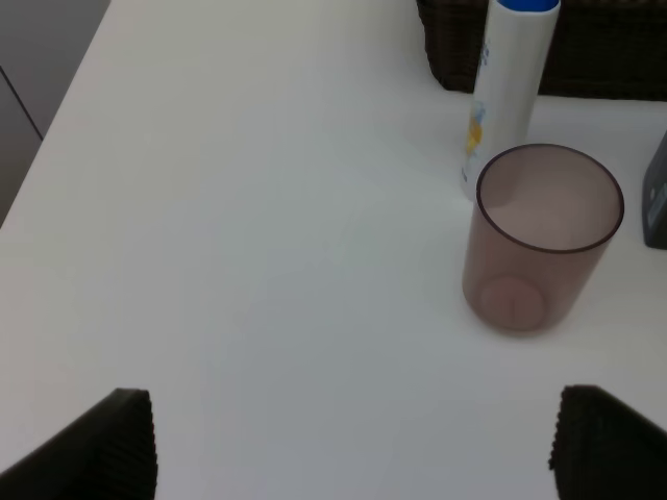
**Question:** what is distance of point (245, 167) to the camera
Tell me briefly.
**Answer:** The depth of point (245, 167) is 44.6 centimeters.

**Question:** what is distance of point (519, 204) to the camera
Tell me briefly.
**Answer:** Measured from the camera, point (519, 204) is 34.6 centimeters away.

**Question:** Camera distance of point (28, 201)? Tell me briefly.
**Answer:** Relative to the camera, point (28, 201) sits at a depth of 43.6 centimeters.

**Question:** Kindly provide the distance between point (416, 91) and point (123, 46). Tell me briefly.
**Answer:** The 3D distance between point (416, 91) and point (123, 46) comes to 24.5 centimeters.

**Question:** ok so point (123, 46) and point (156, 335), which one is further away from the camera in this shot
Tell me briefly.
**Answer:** Of point (123, 46) and point (156, 335), the one farther from the camera is point (123, 46).

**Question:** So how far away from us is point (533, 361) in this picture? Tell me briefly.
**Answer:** Point (533, 361) lies at roughly 35.2 centimeters from the camera.

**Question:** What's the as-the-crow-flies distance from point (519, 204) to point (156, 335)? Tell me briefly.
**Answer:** In the real scene, point (519, 204) and point (156, 335) are separated by 21.9 centimeters, point to point.

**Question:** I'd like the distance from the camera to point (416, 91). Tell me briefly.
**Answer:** The distance from the camera to point (416, 91) is 48.3 centimeters.

